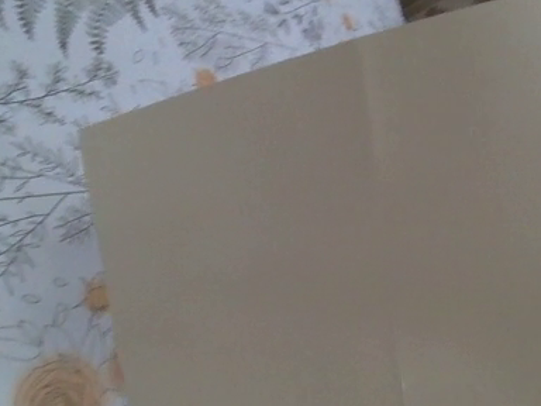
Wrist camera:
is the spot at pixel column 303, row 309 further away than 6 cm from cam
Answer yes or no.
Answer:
Yes.
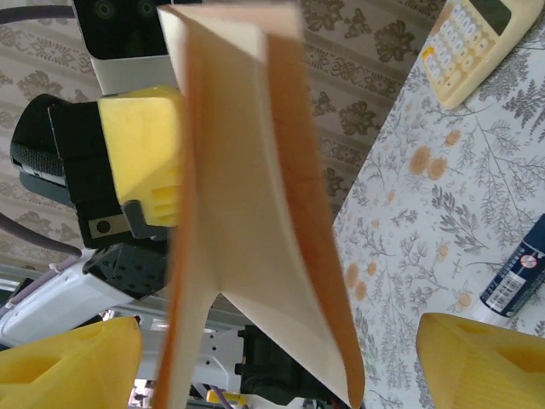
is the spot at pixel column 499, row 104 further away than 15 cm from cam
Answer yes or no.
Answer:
Yes.
